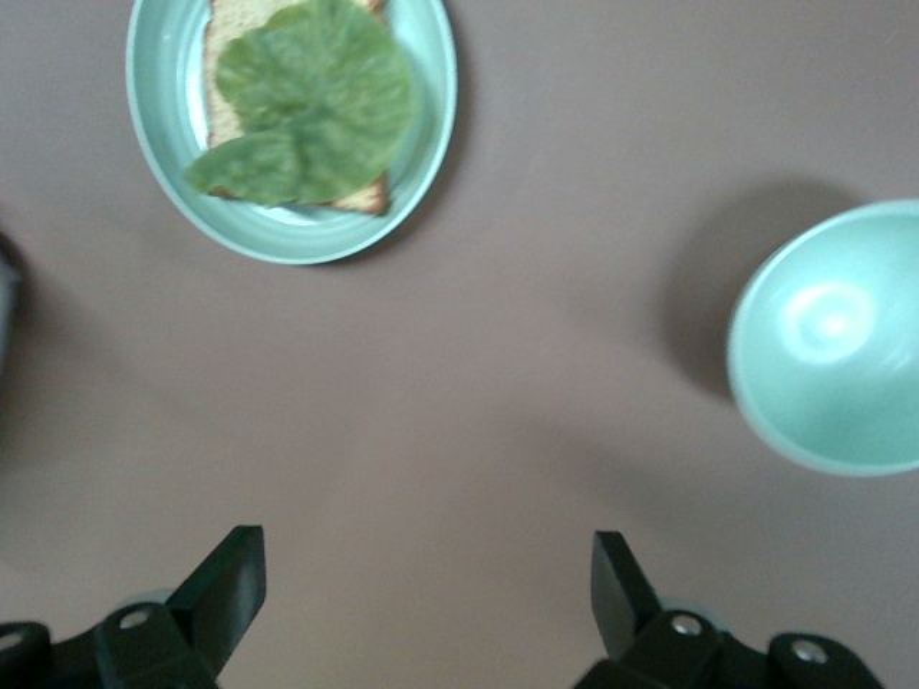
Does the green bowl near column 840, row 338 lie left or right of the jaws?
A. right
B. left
A
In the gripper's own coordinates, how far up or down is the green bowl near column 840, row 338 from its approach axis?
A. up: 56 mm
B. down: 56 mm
A
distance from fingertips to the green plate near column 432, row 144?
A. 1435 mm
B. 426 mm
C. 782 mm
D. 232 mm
D
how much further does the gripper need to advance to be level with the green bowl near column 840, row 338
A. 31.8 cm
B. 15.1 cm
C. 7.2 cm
B
